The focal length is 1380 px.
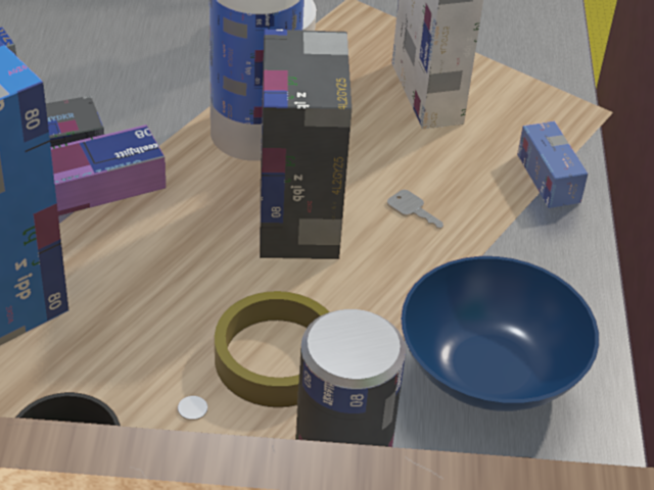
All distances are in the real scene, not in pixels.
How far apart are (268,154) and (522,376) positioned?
247 mm

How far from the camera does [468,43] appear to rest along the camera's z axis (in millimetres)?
1160

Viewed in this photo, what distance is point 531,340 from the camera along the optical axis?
3.397 ft

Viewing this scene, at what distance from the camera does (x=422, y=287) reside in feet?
3.345

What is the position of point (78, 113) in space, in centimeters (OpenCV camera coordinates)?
(-20.7, -10.9, 115.0)

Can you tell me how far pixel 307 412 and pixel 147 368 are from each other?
0.167 metres

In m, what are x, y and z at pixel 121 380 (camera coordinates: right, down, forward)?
(-0.148, 0.097, 0.994)

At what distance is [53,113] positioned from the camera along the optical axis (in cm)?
114.9

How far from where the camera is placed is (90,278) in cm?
106.5

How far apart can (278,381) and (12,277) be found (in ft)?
0.662

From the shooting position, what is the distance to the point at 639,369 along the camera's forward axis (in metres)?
1.969

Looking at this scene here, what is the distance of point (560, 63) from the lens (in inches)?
51.06

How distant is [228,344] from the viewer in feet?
3.349

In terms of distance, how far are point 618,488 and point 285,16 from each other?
0.701m

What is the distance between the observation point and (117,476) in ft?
1.421

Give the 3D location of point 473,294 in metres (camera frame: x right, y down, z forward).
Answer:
(0.111, 0.037, 1.046)
